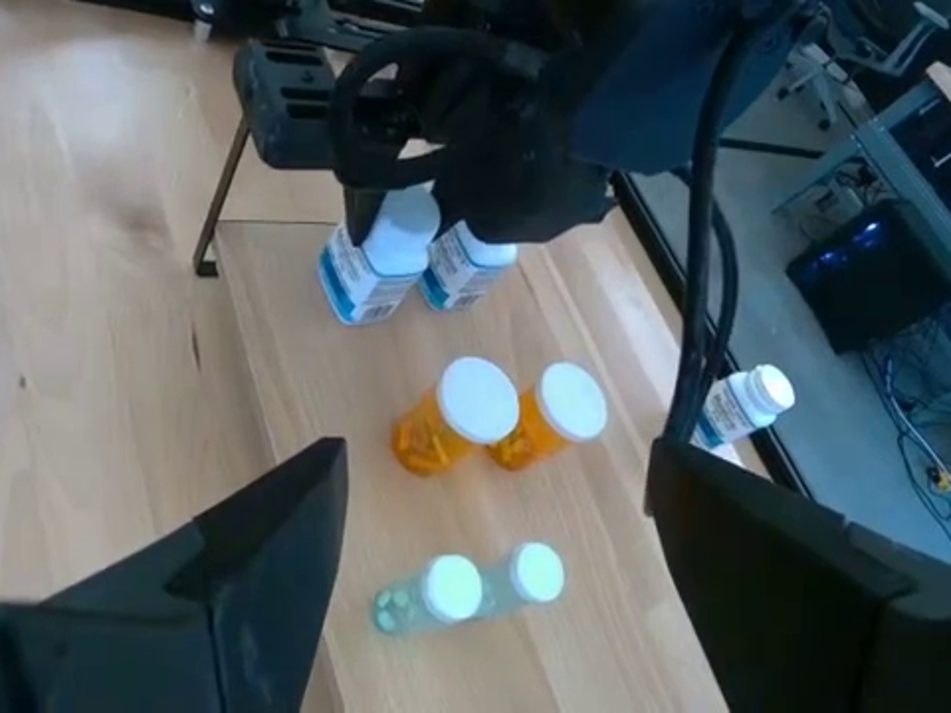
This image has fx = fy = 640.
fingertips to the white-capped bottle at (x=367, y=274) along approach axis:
0.246 m.
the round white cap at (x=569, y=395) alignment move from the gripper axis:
Right by 0.054 m, down by 0.090 m.
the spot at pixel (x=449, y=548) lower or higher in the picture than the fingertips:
Lower.
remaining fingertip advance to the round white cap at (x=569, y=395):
0.226 m.
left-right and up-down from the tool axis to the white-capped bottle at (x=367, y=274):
Left by 0.056 m, down by 0.027 m.
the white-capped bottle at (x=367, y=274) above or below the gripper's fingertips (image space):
Above.
